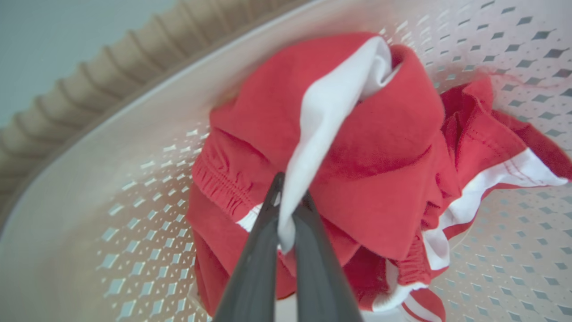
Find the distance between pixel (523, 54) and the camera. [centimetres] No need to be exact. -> 12 cm.
